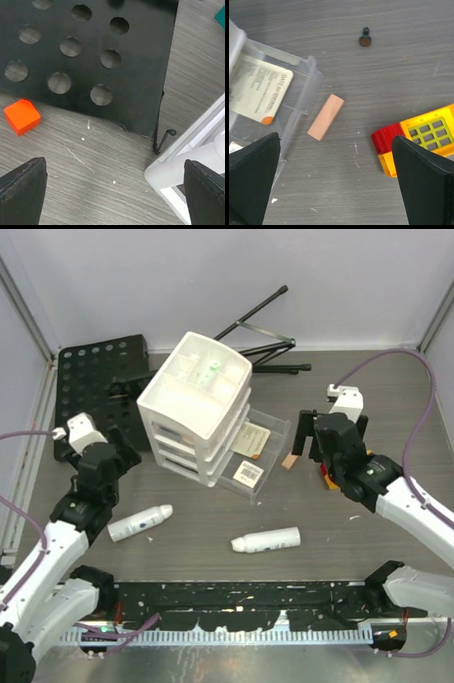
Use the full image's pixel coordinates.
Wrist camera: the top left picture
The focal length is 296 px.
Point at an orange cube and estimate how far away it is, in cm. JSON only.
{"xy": [21, 116], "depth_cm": 27.4}
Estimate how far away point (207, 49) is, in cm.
39.5
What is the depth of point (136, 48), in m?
0.321
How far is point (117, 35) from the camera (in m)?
0.320
